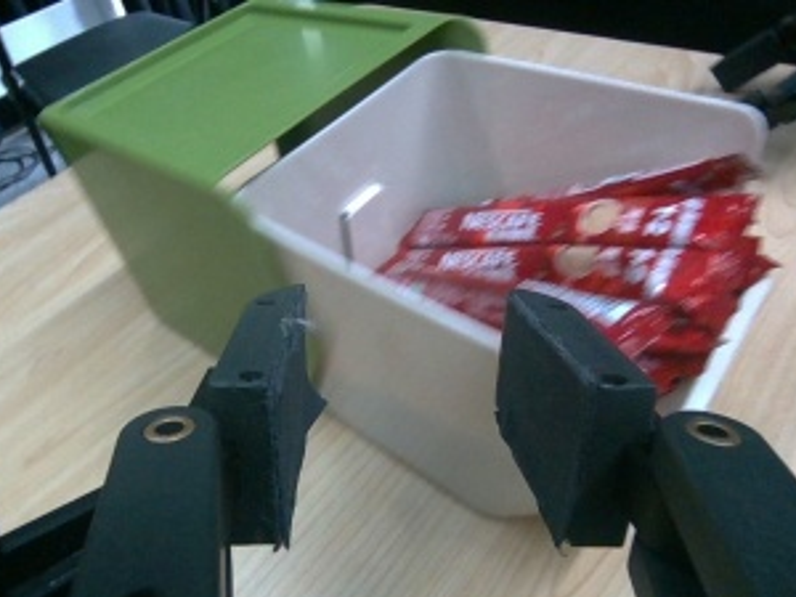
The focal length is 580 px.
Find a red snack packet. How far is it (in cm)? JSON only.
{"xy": [640, 221], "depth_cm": 20.1}
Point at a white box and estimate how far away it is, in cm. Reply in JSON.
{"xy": [484, 126], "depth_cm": 26.0}
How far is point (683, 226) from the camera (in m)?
0.192
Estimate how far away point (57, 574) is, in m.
0.063
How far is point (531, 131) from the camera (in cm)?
24.5
